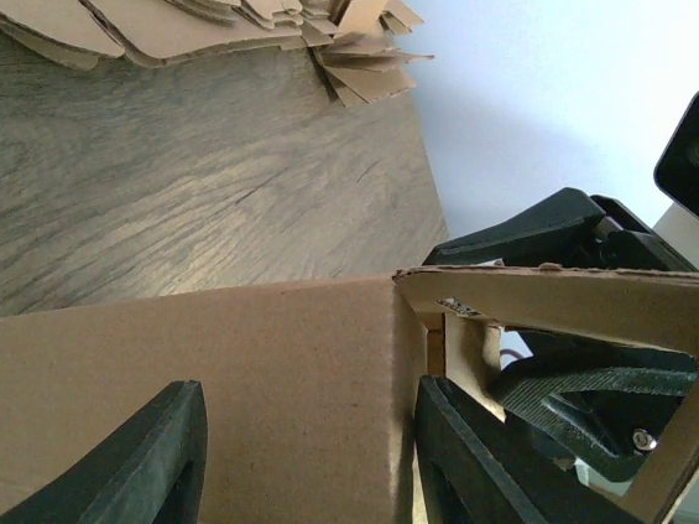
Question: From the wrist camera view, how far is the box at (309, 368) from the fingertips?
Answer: Roughly 8 mm.

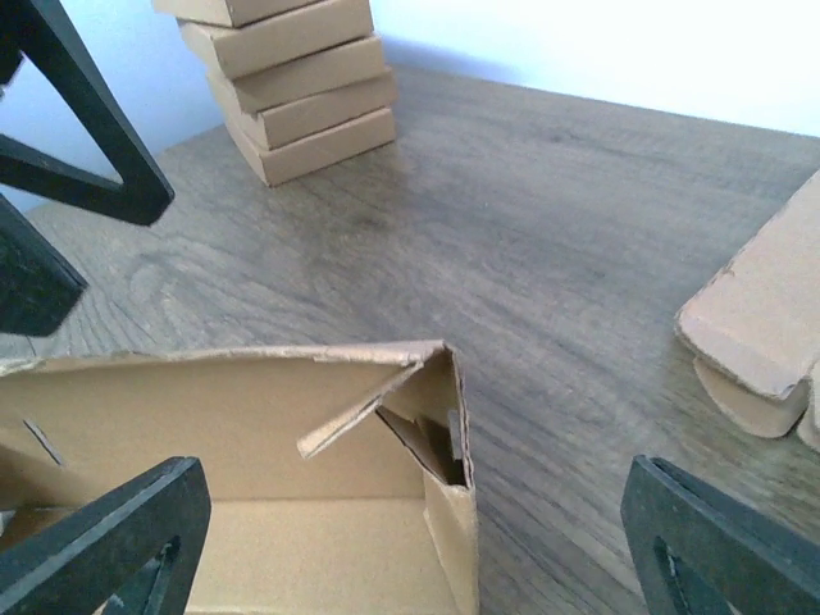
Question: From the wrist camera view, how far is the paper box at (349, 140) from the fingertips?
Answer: Roughly 425 mm.

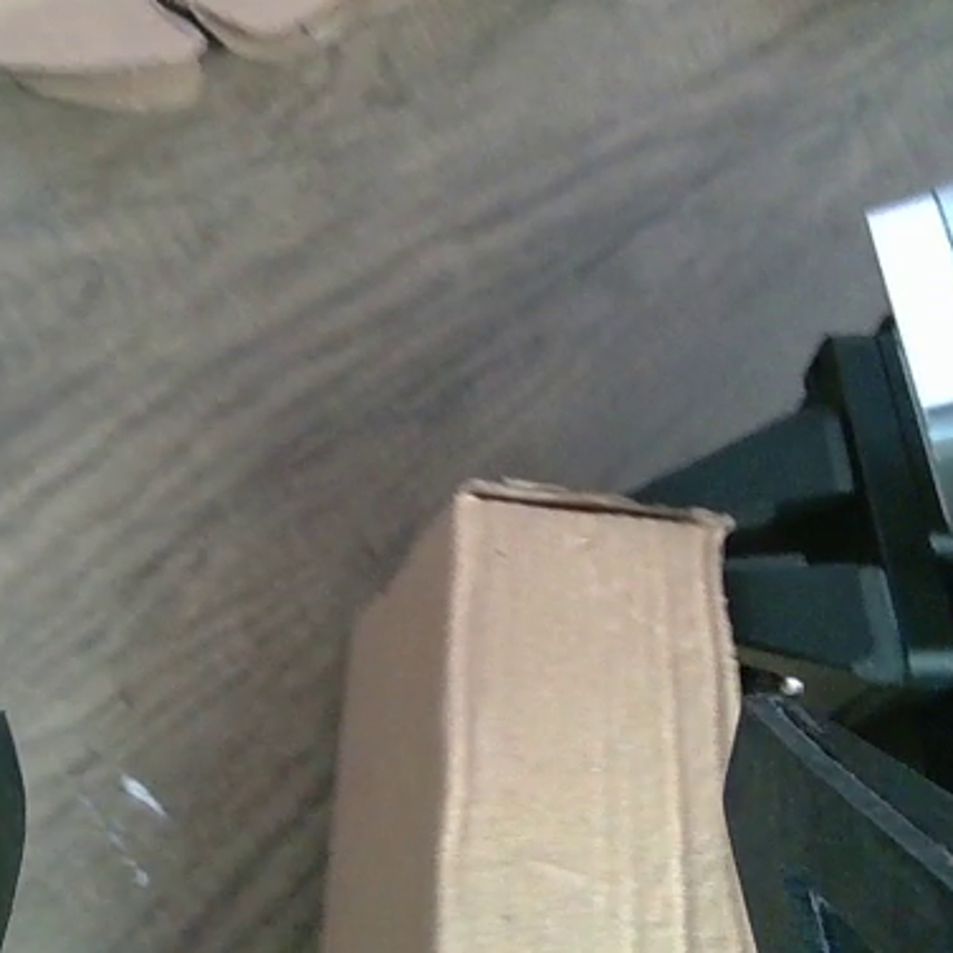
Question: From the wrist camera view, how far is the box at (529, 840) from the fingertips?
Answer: Roughly 62 mm.

